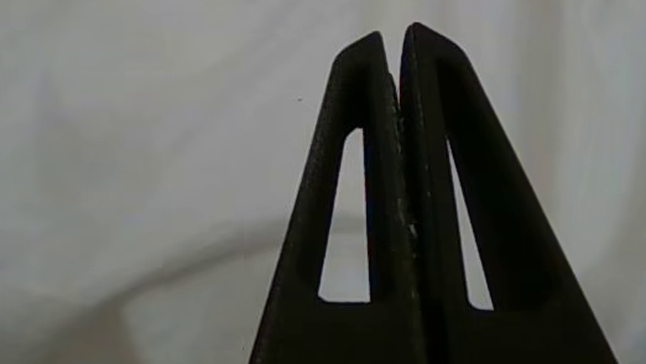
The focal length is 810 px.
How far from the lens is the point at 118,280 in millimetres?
225

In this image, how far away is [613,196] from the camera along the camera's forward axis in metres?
0.21

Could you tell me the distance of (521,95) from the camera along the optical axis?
0.24m

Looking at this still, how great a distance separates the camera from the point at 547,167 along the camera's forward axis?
0.22 metres

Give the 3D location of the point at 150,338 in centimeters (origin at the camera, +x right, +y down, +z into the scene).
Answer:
(-4.7, 4.2, 22.7)

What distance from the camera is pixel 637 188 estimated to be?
206 millimetres

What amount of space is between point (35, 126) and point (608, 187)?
0.545 feet

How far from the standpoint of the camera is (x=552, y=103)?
0.23m

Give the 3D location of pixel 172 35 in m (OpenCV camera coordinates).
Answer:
(-0.047, -0.046, 0.248)

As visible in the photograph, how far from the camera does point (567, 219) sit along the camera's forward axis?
20.9cm

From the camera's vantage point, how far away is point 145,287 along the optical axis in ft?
0.74

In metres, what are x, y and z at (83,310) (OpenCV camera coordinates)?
(-0.066, 0.035, 0.227)

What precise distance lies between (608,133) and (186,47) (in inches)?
4.97

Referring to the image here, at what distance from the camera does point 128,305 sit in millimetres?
228

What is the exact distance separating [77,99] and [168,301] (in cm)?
6.9

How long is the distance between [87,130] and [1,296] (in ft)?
0.17
